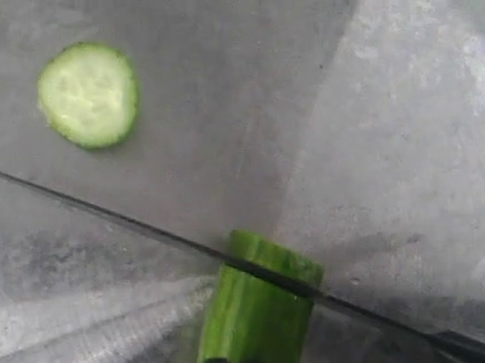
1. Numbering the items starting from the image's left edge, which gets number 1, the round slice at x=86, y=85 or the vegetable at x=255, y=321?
the round slice
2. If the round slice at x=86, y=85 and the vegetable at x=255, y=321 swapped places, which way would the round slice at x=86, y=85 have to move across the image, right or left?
right
